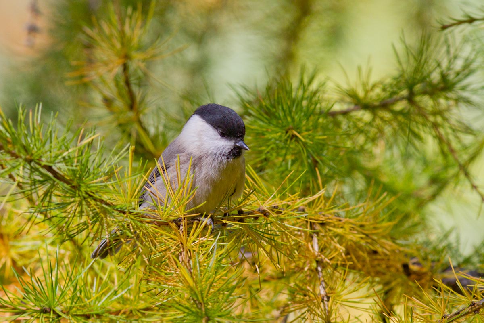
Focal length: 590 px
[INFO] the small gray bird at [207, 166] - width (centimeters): 4.1
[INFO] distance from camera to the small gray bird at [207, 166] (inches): 11.3
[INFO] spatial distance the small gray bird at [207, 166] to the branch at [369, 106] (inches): 3.7
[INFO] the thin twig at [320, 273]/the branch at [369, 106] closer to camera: thin twig
